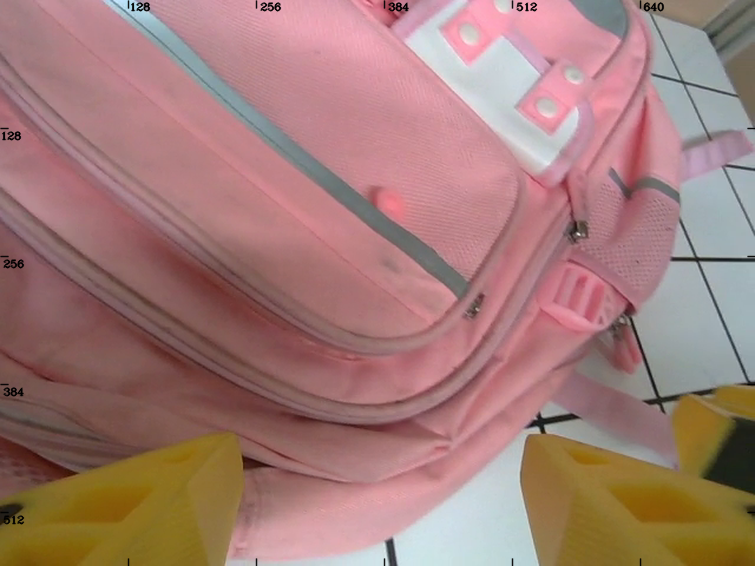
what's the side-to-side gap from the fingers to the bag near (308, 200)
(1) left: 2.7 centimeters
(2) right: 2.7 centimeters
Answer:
(1) left: 2.7 centimeters
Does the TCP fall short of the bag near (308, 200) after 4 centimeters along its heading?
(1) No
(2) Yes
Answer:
(2) Yes
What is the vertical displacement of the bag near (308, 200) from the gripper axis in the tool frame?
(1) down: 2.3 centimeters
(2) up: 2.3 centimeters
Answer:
(2) up: 2.3 centimeters
